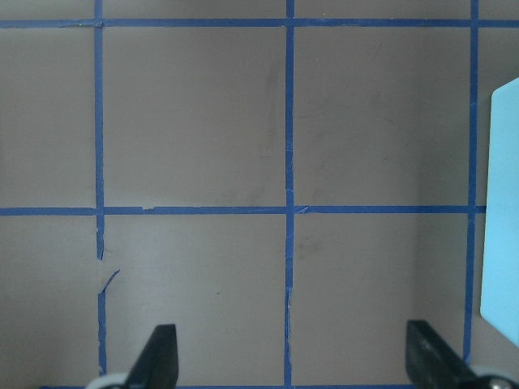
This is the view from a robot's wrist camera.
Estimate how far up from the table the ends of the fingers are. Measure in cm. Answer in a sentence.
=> I'd estimate 32.9cm.
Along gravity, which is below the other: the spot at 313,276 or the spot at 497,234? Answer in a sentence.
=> The spot at 313,276 is lower.
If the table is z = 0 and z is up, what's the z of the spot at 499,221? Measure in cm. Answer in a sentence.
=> It's 3.0cm up.
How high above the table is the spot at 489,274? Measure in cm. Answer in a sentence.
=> It's 1.7cm up.
